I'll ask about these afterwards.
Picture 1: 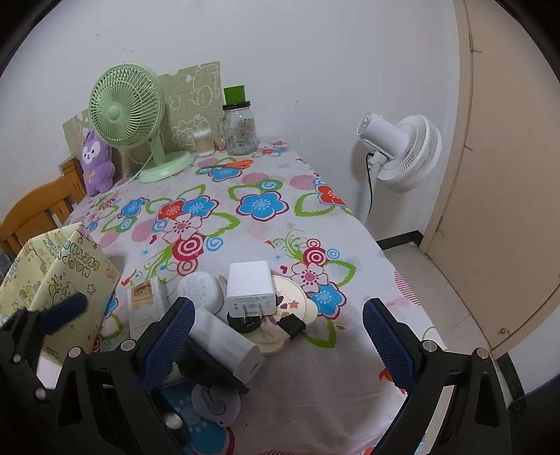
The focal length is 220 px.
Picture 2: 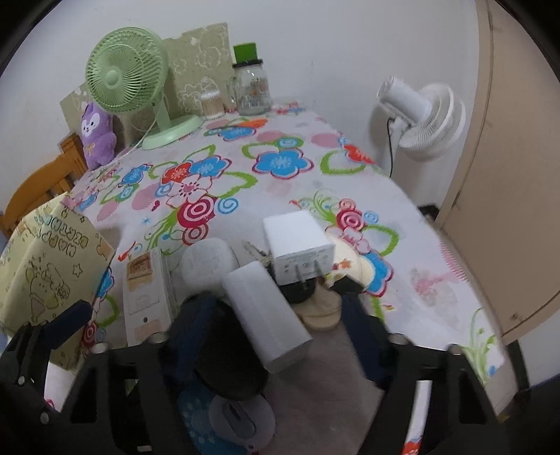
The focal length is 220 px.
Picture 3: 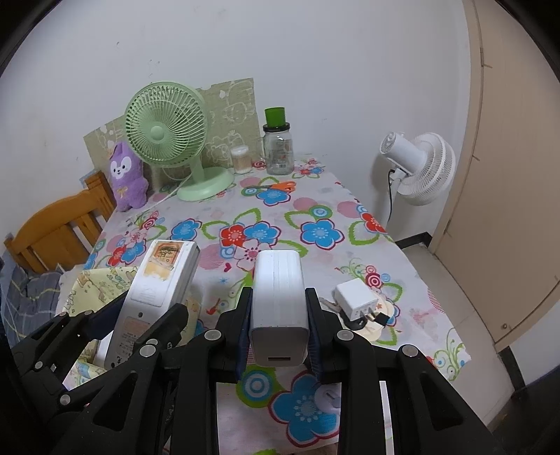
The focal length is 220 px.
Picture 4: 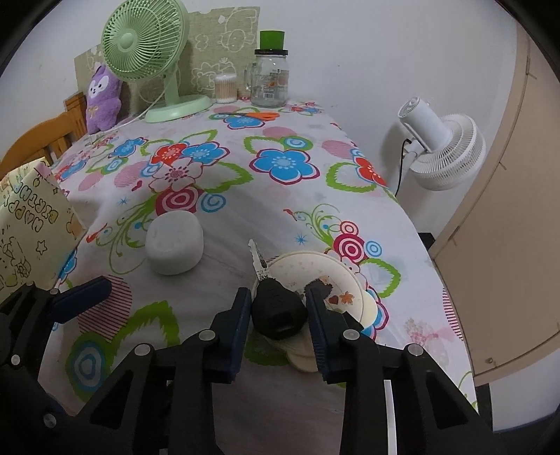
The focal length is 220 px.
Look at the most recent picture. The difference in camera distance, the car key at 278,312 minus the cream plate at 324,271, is -3.4 cm.
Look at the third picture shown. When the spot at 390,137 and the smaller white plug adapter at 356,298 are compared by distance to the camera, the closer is the smaller white plug adapter at 356,298.
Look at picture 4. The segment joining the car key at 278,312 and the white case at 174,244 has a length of 8.4 cm.
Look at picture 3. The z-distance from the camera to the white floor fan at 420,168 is 59.2 cm.
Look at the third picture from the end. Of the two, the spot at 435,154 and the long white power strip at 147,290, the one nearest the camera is the long white power strip at 147,290.
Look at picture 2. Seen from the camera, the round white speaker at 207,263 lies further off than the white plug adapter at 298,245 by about 2.9 cm.
